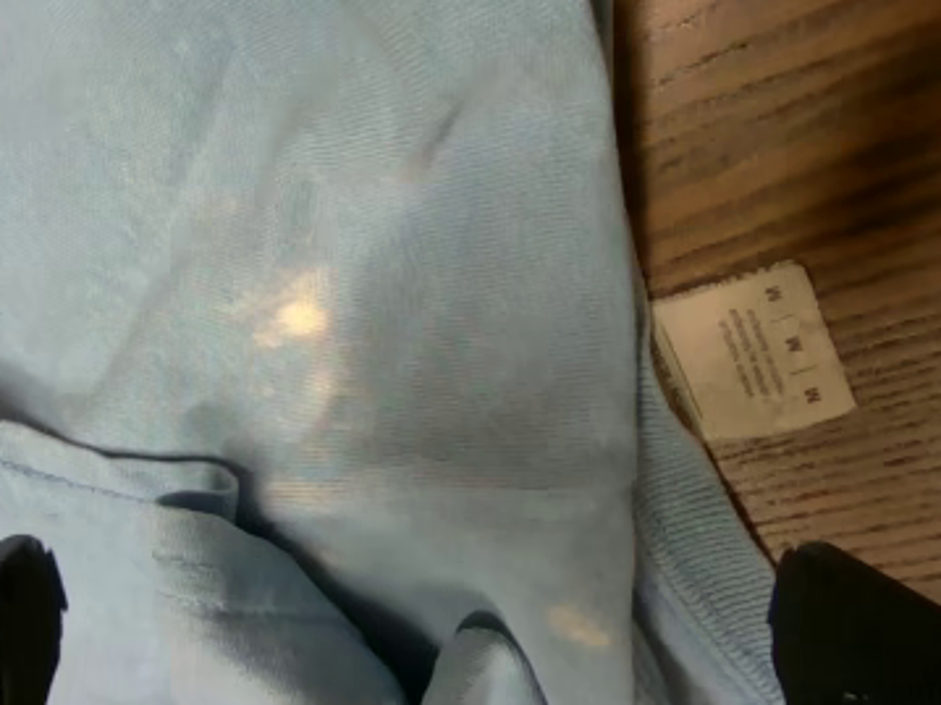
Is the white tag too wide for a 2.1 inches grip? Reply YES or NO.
NO.
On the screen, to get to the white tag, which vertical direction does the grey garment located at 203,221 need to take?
down
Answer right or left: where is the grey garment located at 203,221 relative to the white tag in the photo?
left
